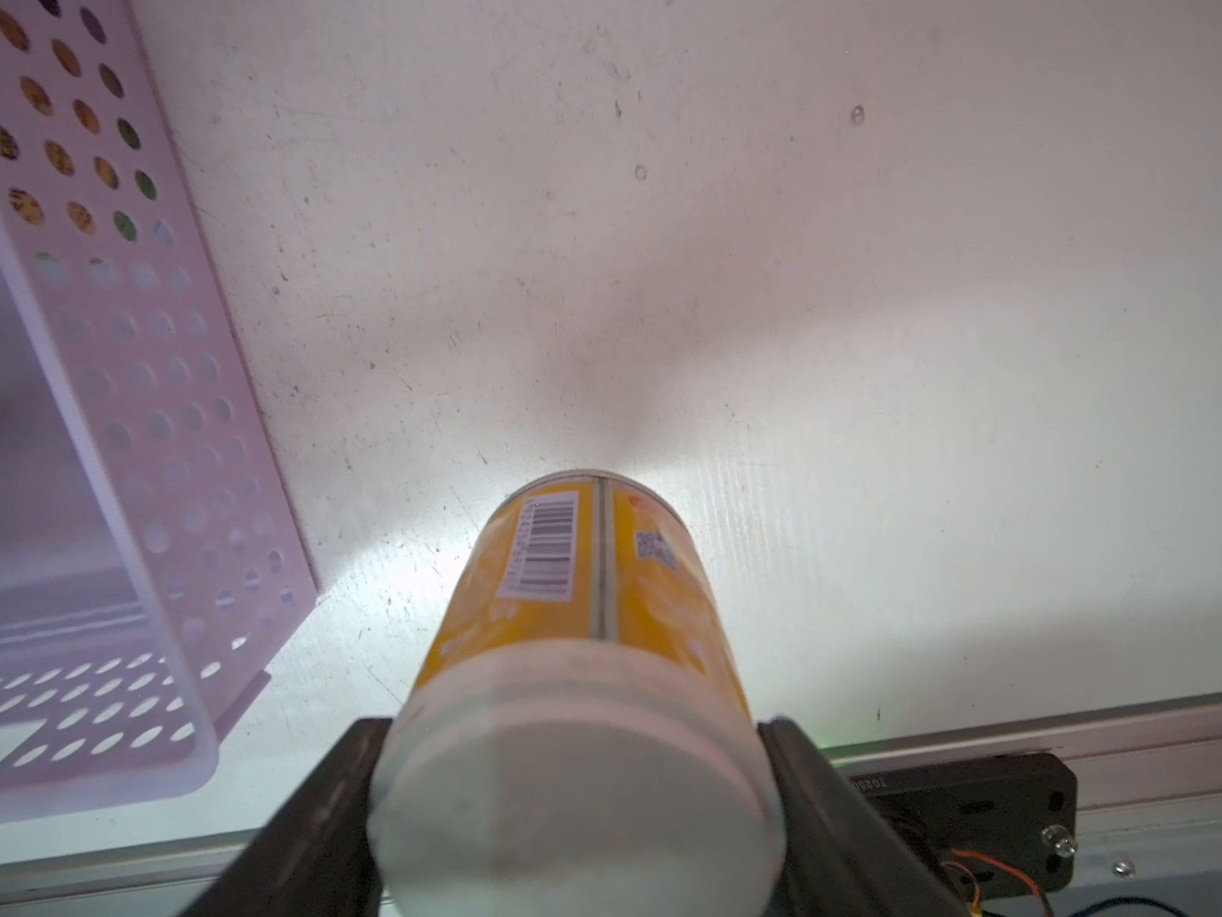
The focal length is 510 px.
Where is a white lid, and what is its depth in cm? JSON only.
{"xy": [575, 788], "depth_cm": 6.6}
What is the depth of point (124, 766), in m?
0.166
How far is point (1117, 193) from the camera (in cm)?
18.8
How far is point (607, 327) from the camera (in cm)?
20.4
